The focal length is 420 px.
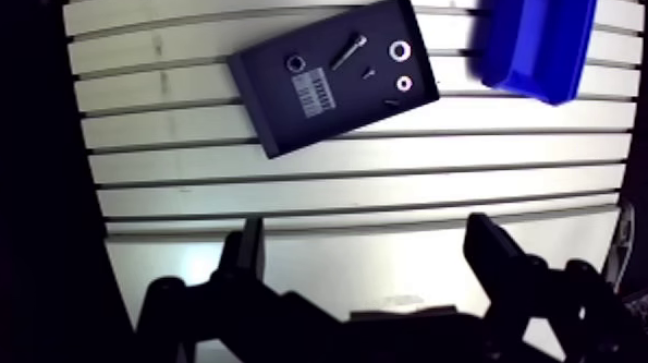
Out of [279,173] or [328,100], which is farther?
[279,173]

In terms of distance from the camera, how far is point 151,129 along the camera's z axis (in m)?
0.479

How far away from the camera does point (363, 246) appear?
0.551 m

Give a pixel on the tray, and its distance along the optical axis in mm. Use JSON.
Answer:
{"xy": [279, 126], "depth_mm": 483}

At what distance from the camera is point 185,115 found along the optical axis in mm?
475

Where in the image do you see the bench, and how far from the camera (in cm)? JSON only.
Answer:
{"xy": [324, 186], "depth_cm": 52.4}

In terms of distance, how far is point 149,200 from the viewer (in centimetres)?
51.6

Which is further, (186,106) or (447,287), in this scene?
(447,287)

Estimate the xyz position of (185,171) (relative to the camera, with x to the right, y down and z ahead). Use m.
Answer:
(-0.172, -0.012, 0.504)

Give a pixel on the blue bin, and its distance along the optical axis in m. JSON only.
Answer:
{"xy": [508, 46], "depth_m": 0.409}

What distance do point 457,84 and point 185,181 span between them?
361 mm

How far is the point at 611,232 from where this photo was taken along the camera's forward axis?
1.902ft

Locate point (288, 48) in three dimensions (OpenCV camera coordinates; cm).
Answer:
(-3.9, -14.8, 44.9)

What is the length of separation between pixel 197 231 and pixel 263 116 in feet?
0.627

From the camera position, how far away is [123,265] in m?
0.540

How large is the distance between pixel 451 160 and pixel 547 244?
0.228 meters

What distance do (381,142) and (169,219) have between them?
295 mm

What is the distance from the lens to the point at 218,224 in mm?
537

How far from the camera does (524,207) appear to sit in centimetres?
55.8
